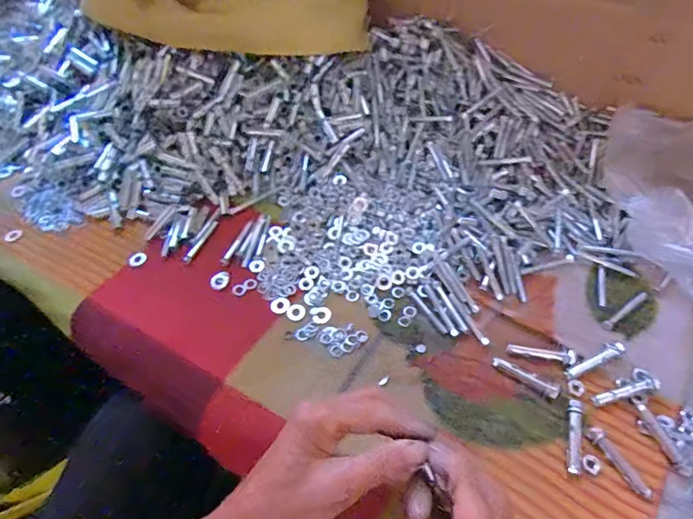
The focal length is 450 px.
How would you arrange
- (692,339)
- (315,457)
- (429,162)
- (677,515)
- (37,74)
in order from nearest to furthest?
1. (315,457)
2. (677,515)
3. (692,339)
4. (429,162)
5. (37,74)

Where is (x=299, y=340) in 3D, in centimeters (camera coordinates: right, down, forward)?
(-4.3, 7.5, 42.2)

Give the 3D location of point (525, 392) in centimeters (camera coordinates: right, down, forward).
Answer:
(15.3, 11.4, 38.0)

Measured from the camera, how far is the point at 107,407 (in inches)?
17.44

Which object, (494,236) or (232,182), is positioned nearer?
(494,236)

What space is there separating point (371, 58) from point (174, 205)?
11.13 inches

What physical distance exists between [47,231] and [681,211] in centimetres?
62.8

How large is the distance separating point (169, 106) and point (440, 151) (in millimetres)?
320

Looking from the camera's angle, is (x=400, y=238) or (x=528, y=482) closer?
(x=528, y=482)

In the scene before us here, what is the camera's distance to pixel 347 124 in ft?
1.686

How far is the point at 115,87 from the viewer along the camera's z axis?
0.570 meters

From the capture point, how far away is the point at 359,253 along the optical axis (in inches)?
18.31

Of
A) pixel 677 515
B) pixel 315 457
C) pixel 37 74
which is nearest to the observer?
pixel 315 457

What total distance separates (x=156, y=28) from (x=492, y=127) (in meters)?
0.424

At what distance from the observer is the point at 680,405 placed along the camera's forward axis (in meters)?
0.366

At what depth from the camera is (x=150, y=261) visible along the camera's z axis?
486 mm

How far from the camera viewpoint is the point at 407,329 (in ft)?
1.379

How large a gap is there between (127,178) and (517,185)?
429 mm

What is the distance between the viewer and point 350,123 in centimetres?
51.4

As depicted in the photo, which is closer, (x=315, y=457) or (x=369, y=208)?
(x=315, y=457)

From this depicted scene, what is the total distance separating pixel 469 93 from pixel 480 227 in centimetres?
18.6

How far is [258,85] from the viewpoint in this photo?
0.528m

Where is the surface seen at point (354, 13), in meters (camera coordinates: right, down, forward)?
(0.010, -0.283, 0.520)
